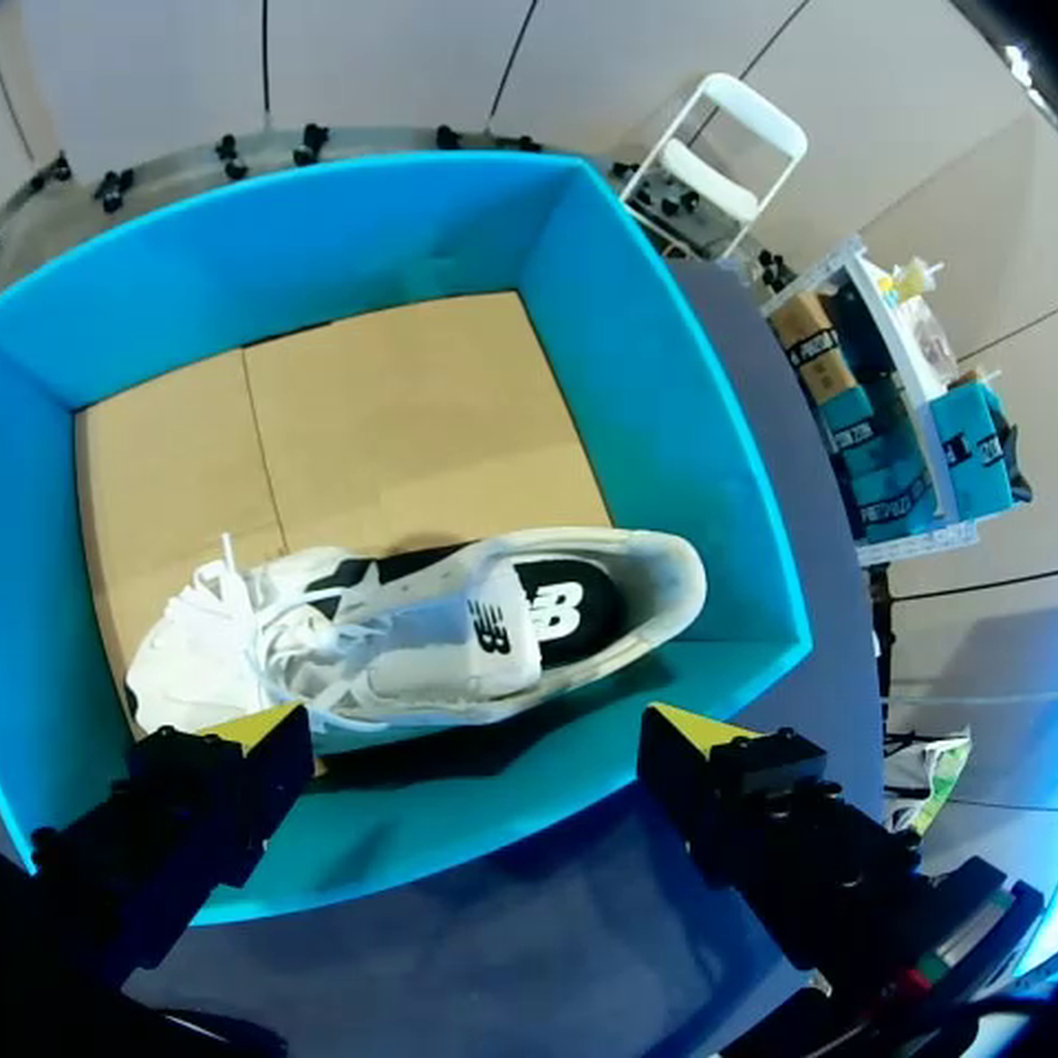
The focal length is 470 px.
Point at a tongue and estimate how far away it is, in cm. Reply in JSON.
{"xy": [463, 644], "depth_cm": 17.9}
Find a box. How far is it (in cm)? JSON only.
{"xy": [278, 254], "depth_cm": 20.6}
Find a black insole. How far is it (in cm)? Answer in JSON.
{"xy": [576, 605], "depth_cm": 25.1}
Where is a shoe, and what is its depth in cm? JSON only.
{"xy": [411, 644], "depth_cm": 18.0}
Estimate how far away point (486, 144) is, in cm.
134.9
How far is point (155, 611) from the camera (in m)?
0.24
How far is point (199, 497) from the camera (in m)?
0.25
